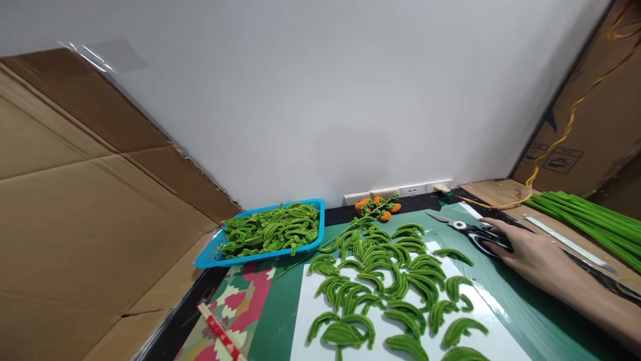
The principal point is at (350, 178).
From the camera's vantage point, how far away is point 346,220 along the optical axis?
1.569ft

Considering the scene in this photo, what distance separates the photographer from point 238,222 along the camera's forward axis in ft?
1.449

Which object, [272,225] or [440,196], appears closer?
[272,225]

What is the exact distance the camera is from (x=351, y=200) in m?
0.521

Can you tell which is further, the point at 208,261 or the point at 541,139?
the point at 541,139

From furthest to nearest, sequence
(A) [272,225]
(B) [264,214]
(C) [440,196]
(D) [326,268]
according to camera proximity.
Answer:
1. (C) [440,196]
2. (B) [264,214]
3. (A) [272,225]
4. (D) [326,268]

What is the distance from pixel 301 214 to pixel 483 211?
47.5 centimetres

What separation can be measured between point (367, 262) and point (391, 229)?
4.88 inches

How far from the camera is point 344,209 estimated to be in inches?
20.48

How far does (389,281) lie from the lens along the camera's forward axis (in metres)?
0.298

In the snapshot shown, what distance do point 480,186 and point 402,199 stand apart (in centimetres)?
25.0

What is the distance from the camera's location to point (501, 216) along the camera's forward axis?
39.4 cm

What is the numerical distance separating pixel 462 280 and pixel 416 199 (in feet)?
0.928

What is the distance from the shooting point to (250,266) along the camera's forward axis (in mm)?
381

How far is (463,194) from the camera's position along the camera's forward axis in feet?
1.630

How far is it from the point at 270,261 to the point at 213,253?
0.461ft

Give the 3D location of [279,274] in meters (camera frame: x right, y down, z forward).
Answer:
(-0.151, 0.270, 0.341)

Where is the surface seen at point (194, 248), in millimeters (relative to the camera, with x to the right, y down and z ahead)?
(-447, 264, 461)

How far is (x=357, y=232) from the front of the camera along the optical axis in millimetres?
396

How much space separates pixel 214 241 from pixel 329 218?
0.975 ft

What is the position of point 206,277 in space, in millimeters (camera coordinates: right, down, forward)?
(-332, 299, 369)

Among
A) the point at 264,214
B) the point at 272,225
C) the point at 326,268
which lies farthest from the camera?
the point at 264,214
